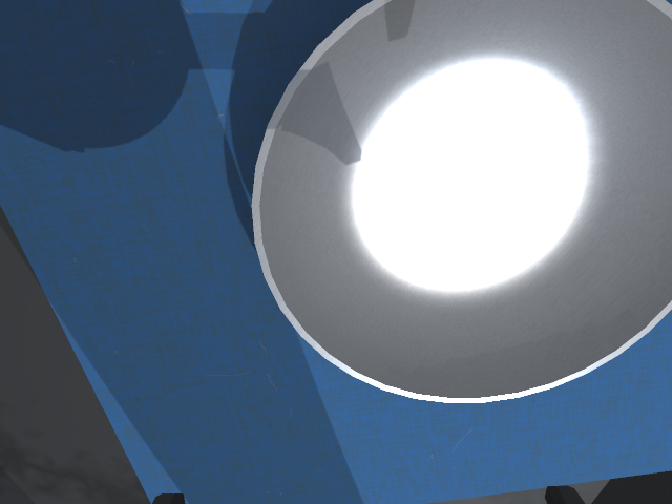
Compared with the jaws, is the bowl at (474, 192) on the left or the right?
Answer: Right.
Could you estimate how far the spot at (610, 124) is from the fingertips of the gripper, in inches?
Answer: 6.9 inches.
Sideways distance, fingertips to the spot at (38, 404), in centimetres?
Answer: Left 16.7 centimetres.
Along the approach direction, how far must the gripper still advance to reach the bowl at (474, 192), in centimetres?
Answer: 13.0 centimetres.
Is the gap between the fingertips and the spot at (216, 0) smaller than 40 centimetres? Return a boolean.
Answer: True
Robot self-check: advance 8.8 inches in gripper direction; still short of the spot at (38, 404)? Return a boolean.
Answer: False
